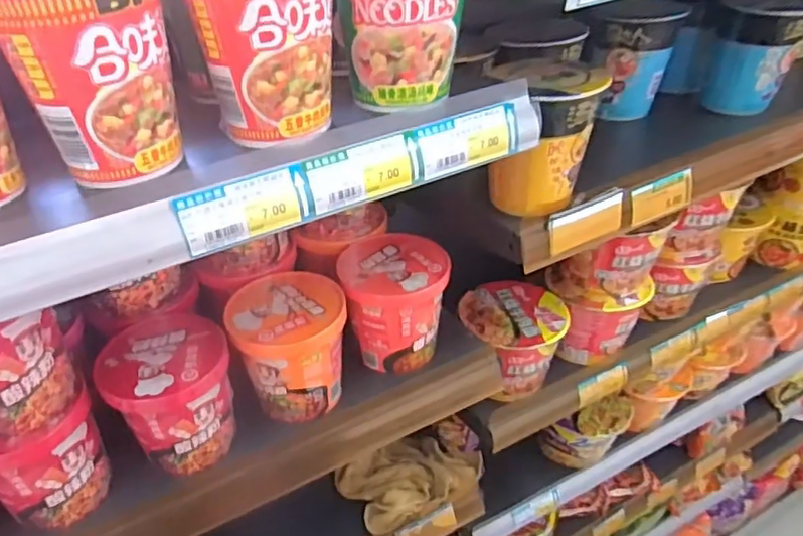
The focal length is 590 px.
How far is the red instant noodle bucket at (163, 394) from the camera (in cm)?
55.4
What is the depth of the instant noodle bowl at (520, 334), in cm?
75.9
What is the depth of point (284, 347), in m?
0.538
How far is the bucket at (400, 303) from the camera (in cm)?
63.4
